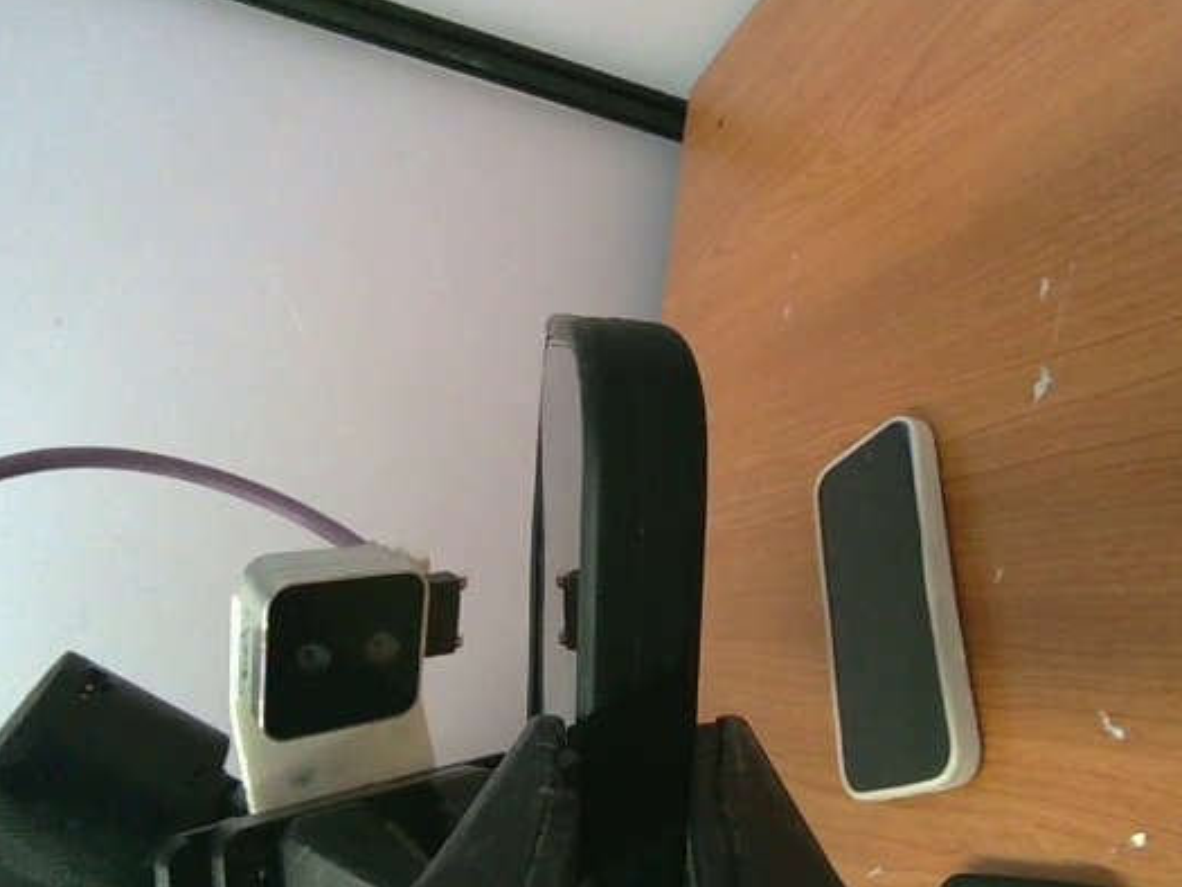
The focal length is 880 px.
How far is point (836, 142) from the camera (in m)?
0.51
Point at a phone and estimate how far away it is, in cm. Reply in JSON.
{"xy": [908, 739], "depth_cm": 33.1}
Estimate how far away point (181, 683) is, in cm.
65.0
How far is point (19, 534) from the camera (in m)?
0.62
